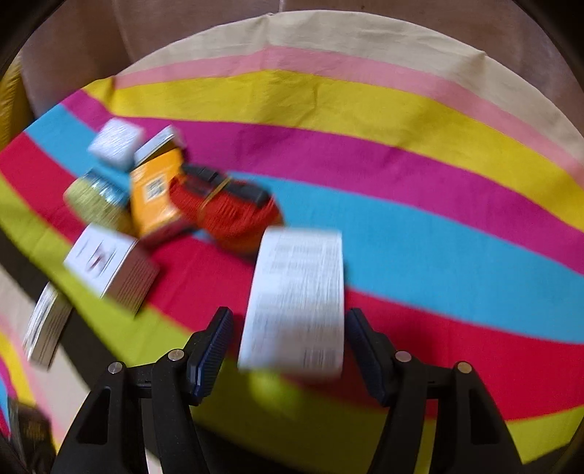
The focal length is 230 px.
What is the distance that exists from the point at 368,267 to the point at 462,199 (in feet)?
0.282

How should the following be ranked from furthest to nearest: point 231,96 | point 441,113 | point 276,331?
point 231,96
point 441,113
point 276,331

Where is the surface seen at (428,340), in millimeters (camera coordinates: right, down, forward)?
(79, 50, 102)

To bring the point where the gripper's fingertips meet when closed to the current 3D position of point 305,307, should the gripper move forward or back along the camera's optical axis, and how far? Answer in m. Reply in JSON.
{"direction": "back", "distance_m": 0.043}

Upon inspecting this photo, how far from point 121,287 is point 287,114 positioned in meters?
0.160

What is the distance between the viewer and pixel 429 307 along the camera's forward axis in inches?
4.34

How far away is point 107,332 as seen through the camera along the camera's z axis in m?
0.113

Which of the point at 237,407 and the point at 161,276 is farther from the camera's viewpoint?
the point at 161,276

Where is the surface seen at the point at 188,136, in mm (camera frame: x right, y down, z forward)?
(-91, -104, 171)

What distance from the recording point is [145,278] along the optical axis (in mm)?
129

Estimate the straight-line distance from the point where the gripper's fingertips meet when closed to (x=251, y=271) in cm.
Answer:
3.7

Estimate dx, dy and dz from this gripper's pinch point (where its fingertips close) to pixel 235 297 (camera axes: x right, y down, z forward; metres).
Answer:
(-0.033, -0.009, 0.003)

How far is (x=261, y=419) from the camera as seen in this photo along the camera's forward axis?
0.090 m

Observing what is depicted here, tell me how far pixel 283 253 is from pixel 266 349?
4.3 cm

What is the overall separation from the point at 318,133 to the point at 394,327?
5.25 inches

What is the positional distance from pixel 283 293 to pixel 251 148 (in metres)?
0.122

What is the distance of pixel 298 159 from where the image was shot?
152mm

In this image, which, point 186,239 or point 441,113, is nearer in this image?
point 441,113

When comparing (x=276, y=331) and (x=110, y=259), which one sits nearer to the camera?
(x=276, y=331)

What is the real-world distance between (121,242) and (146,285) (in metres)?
0.035

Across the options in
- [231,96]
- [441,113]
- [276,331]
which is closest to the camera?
[276,331]

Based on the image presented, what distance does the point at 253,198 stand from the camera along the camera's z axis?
0.345ft

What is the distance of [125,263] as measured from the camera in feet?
0.365

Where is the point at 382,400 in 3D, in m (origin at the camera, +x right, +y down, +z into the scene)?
(0.032, 0.052, 0.061)

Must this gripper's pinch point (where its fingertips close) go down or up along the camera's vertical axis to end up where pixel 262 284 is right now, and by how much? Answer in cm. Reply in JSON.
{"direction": "up", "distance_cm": 2.3}

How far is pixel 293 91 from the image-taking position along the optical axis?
0.130 m

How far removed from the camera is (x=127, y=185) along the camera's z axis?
0.161 m
